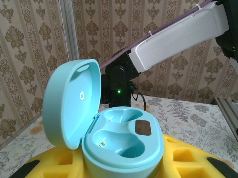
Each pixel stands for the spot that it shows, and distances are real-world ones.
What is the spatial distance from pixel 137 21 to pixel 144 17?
3.6cm

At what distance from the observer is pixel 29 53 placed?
0.539 metres

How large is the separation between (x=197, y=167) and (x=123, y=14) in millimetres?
675

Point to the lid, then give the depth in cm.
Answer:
(71,107), 8.6 cm

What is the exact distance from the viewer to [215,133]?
0.492 m

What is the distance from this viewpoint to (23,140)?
473 millimetres

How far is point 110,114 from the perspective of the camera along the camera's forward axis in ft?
0.344

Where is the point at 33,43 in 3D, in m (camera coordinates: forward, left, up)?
(0.553, 0.324, 0.175)

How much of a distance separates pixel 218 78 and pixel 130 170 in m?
0.735

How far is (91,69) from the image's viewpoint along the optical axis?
0.341 feet

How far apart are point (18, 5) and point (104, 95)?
17.01 inches

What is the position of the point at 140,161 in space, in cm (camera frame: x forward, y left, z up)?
(6.1, -0.9, -3.1)

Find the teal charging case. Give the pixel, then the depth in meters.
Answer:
(126,145), 0.078 meters

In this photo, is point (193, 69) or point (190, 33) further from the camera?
point (193, 69)

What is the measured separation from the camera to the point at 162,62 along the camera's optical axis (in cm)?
68.1

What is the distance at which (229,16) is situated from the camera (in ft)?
0.773

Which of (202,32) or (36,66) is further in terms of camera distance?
(36,66)

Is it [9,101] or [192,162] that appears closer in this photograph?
[192,162]

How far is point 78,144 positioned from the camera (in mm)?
75
